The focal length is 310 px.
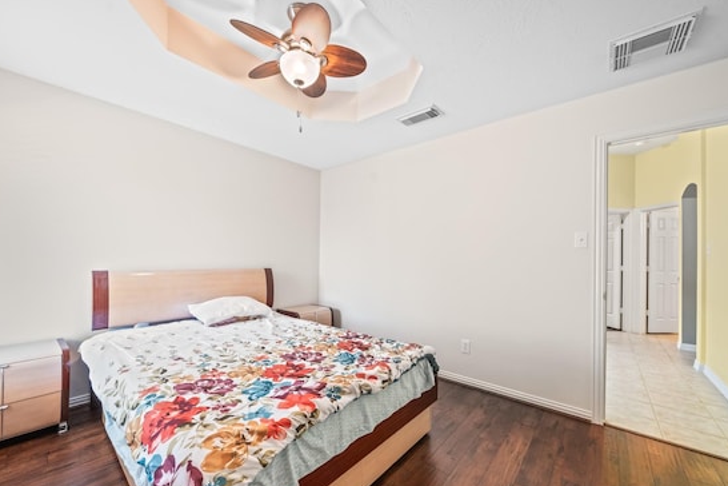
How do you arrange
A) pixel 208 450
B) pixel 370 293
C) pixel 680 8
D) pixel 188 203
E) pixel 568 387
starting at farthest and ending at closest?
pixel 370 293 > pixel 188 203 > pixel 568 387 > pixel 680 8 > pixel 208 450

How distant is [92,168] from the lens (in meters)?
2.55

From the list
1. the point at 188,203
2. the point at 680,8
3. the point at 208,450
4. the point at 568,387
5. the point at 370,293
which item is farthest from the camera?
the point at 370,293

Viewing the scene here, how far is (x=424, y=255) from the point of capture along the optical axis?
3.41 metres

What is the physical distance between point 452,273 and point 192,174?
9.40 feet

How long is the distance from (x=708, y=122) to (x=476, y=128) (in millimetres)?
1526

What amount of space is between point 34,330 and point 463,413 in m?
3.42

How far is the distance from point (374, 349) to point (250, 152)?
2.78 meters

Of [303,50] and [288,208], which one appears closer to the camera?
[303,50]

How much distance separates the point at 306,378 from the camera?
1658 millimetres

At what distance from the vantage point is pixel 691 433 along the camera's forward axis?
2.30 m

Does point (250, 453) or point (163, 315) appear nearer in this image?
point (250, 453)

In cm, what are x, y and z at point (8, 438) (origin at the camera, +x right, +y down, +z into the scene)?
(-231, 127, 186)

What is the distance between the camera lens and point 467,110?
2.78 metres

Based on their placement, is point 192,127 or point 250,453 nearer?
point 250,453

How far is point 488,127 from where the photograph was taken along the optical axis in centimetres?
303

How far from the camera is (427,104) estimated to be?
8.83 feet

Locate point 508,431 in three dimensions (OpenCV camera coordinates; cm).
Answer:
(104, 138, 226)

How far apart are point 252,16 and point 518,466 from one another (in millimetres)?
3263

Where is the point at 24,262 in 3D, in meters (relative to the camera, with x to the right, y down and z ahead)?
(-2.55, 0.15, 2.21)

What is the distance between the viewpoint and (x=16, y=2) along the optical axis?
5.30 ft

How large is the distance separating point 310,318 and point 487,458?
7.84 feet

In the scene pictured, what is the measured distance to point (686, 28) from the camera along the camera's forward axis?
1.82m
